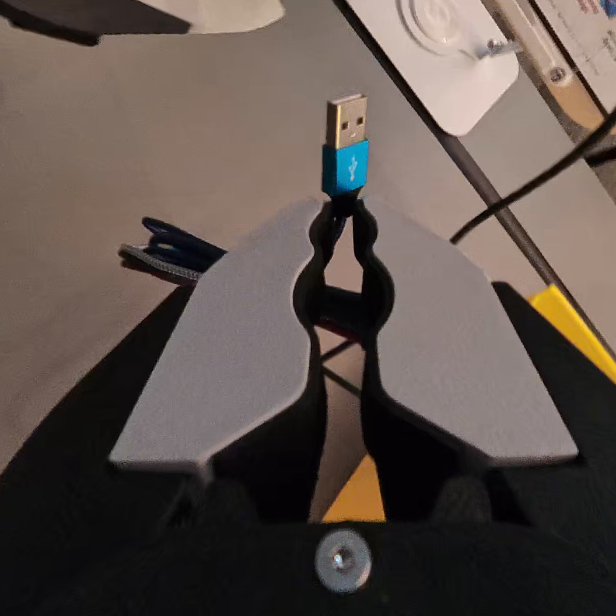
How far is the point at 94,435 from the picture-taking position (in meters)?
0.07

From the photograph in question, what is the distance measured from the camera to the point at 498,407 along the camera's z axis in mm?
72

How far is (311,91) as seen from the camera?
1.250 ft

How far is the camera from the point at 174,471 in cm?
6.9

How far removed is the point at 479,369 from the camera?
0.08 metres

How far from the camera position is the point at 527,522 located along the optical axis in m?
0.06

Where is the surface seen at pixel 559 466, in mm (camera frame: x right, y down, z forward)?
(35, 21, 65)

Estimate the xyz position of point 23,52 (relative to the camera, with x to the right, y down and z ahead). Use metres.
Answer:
(-0.181, -0.168, 0.298)

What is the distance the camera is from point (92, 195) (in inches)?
12.37

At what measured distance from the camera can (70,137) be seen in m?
0.31

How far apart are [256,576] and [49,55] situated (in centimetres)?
35.7

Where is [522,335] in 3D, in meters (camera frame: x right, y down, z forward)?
(0.039, 0.004, 0.083)

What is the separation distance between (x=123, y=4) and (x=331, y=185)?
0.08m

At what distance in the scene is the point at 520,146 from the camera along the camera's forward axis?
0.48 metres
